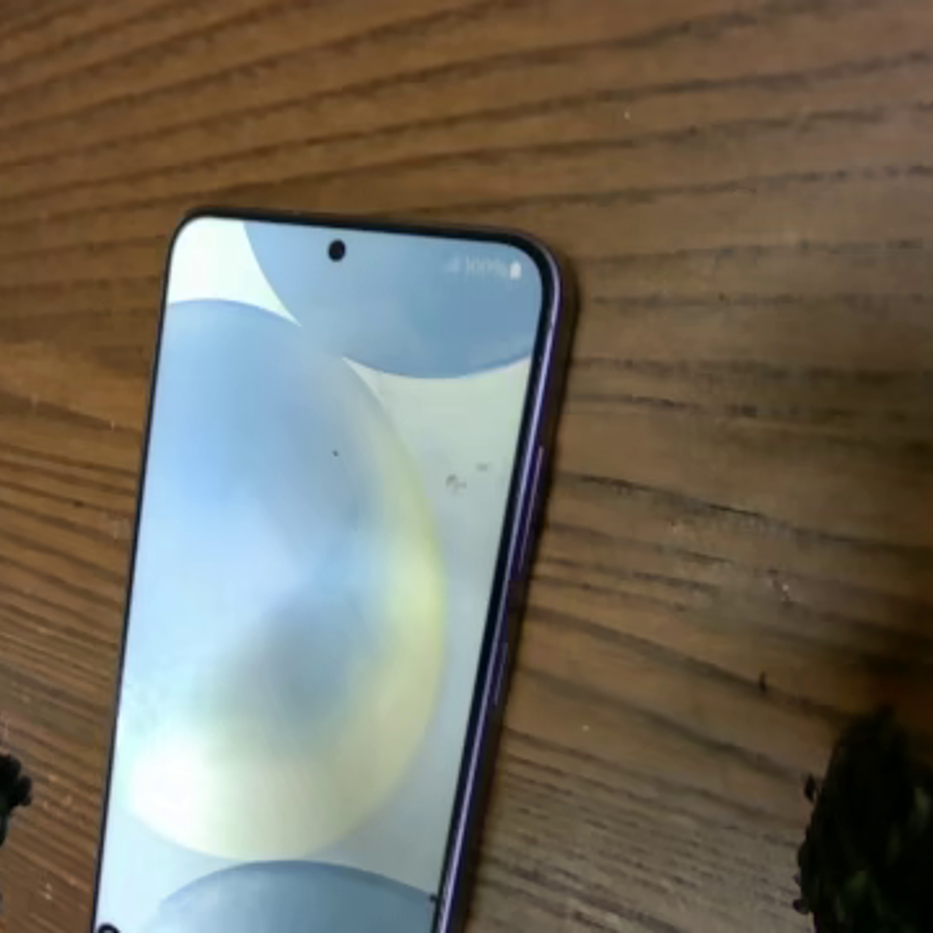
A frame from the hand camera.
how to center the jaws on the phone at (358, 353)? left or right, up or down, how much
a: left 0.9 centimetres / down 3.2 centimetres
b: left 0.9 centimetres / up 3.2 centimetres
b
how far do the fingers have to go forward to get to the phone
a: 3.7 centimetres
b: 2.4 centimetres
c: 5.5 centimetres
c
